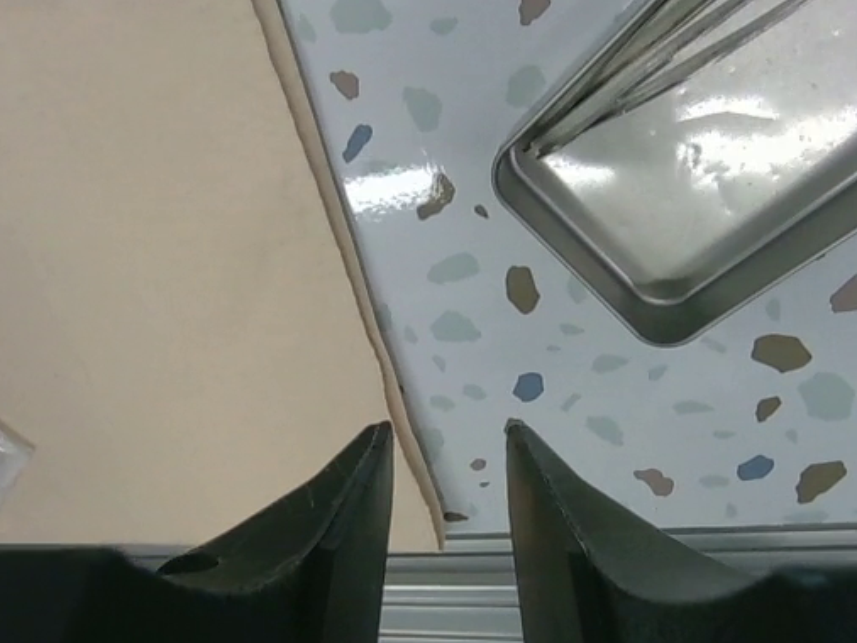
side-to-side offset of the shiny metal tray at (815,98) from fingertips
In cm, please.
Right by 10.8 cm.
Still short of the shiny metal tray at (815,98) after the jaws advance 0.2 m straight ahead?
Nope.
